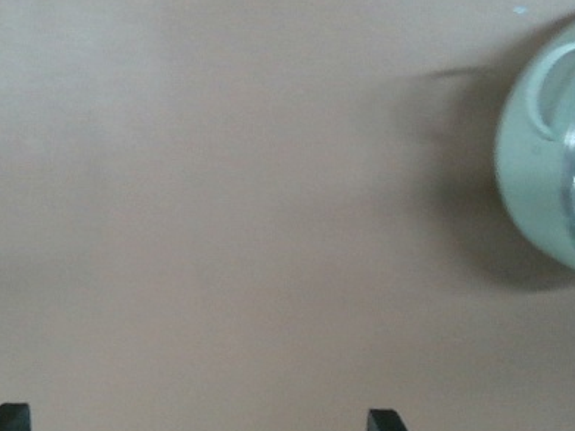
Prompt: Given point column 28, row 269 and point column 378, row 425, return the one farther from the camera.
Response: point column 28, row 269

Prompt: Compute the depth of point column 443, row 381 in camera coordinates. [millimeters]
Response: 632

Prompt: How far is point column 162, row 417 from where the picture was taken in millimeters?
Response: 623

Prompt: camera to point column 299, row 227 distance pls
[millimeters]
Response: 577

